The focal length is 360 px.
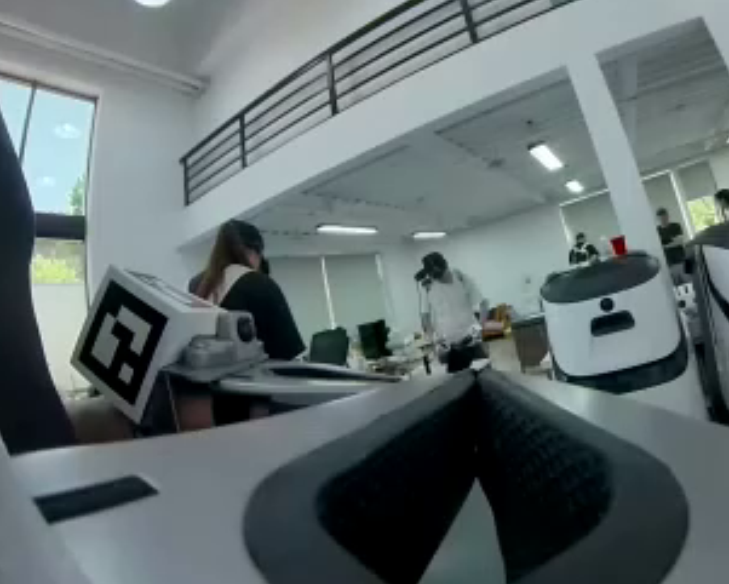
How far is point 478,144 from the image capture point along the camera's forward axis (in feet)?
11.59

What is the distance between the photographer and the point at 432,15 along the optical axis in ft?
8.49

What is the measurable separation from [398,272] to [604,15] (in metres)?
4.76

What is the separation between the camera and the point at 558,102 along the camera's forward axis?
8.996 ft

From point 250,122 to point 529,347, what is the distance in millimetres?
4501

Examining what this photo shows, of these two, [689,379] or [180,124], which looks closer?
[689,379]

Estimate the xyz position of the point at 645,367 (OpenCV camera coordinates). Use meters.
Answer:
(0.972, 0.327, 1.087)

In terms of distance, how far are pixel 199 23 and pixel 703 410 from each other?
21.601 feet

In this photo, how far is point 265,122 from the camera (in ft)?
13.22

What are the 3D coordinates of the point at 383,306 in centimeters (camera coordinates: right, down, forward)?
(30.8, 24.3, 620.1)

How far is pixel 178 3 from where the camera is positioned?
4.01m

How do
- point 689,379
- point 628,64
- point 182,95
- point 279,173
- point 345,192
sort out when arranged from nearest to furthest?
point 689,379 < point 628,64 < point 279,173 < point 345,192 < point 182,95

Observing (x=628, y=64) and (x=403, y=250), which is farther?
(x=403, y=250)

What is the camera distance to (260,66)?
13.214 feet

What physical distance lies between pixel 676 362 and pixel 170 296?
149.8 cm

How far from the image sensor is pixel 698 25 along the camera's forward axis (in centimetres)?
123.6

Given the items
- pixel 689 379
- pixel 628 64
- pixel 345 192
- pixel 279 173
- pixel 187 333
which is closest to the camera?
pixel 187 333

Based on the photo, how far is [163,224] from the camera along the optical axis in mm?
5005

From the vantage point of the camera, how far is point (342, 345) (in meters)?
5.03

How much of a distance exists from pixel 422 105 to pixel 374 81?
79.1 cm

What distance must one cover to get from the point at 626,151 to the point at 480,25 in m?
1.66

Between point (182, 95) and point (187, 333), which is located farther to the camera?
point (182, 95)

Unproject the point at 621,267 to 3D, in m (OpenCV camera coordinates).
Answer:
(0.955, -0.053, 1.167)
